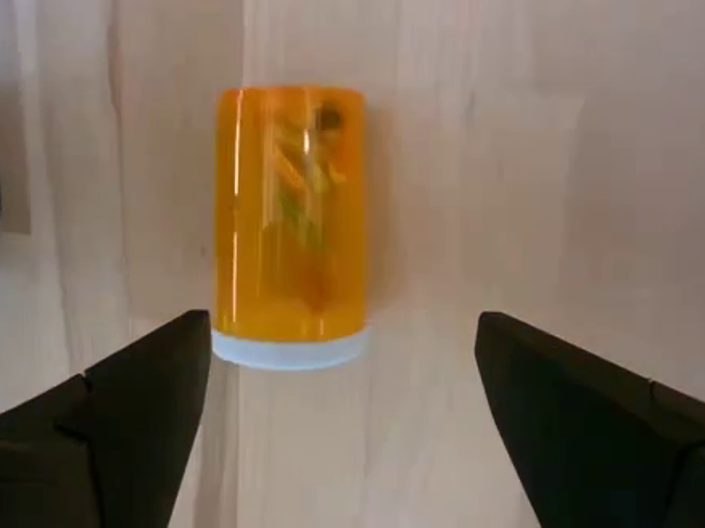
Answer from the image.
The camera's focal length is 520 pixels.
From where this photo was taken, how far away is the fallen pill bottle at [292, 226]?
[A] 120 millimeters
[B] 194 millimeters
[A]
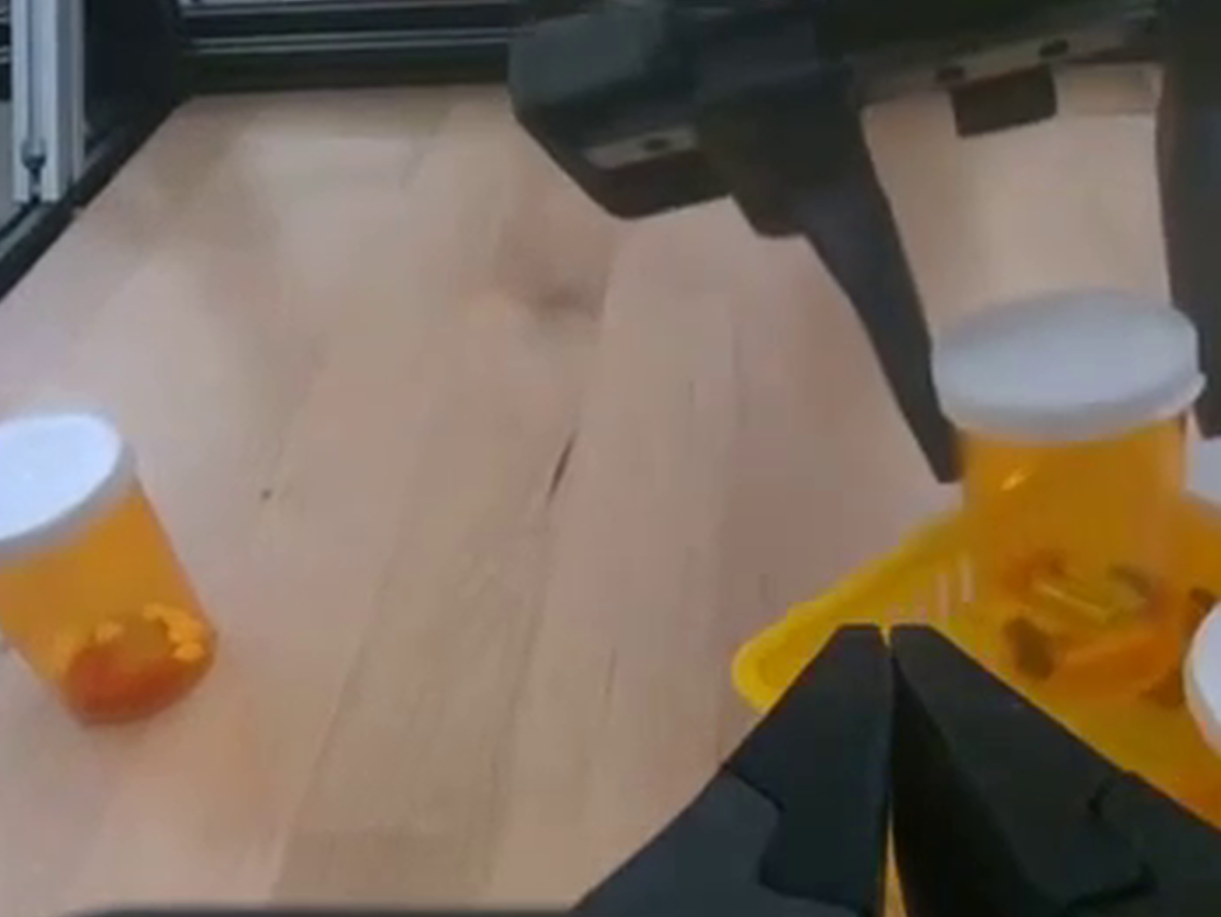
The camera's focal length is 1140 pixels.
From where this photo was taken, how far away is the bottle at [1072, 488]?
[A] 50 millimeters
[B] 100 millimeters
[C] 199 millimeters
[C]
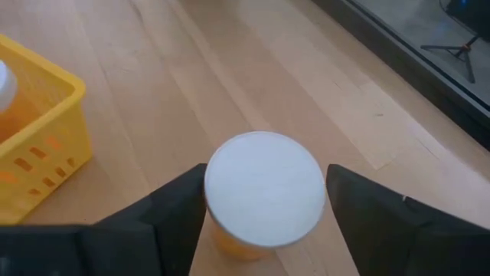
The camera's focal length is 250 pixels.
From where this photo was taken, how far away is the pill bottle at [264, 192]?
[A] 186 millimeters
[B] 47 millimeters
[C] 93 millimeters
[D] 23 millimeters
[C]
